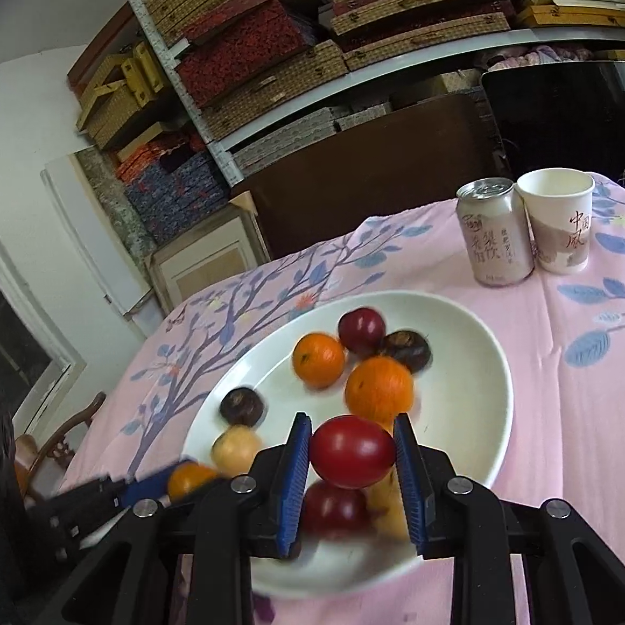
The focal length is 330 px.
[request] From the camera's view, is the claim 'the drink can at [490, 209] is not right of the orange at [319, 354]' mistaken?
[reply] Yes.
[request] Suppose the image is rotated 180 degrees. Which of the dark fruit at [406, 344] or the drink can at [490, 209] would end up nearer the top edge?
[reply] The dark fruit.
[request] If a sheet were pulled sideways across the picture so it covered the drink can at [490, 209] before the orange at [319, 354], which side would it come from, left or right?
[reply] Right.
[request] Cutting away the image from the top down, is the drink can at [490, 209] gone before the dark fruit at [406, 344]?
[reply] Yes.
